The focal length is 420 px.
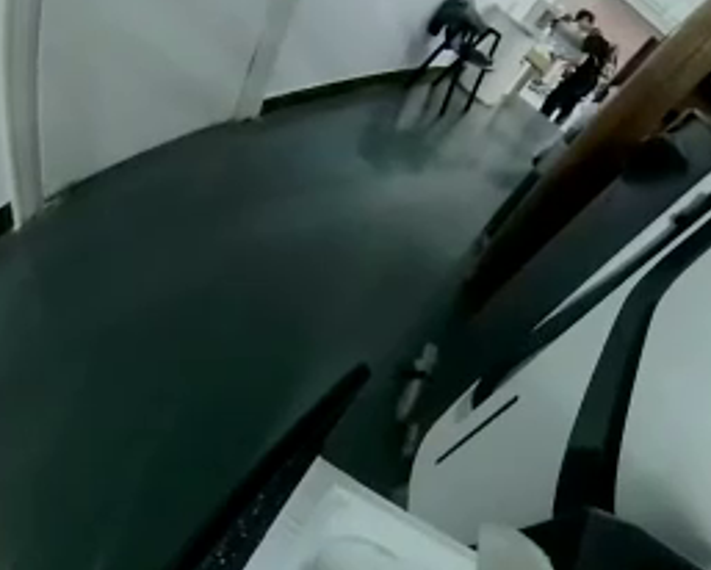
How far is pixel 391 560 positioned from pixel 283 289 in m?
1.171

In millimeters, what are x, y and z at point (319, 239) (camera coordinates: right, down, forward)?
(-123, -156, 1520)

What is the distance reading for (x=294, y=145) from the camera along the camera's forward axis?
1.898 m

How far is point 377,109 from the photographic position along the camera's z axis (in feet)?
8.238

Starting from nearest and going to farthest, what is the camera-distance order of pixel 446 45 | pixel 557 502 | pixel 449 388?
pixel 557 502 < pixel 449 388 < pixel 446 45

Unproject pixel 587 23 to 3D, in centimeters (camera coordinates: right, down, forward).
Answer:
(192.6, -257.9, 342.5)

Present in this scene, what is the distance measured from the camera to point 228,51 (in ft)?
5.186

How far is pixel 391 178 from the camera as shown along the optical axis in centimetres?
199.9

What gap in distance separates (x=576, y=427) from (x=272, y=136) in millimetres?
1775

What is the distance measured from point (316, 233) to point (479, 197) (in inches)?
42.77

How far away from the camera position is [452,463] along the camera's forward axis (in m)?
0.633

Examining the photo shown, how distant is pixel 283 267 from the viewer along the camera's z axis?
4.489 feet

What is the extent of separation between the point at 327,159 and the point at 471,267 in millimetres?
777

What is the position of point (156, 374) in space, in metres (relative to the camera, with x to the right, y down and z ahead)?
(-0.475, 0.189, 0.987)

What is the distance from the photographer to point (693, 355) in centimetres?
32.1

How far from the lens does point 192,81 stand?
1.531m

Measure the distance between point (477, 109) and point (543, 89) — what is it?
3.496ft

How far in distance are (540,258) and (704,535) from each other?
56.9cm

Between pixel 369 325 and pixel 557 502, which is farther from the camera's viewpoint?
pixel 369 325

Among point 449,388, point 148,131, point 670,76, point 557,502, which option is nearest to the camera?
point 557,502

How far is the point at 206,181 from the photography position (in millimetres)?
1533

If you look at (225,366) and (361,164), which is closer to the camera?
(225,366)

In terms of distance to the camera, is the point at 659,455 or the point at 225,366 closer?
the point at 659,455
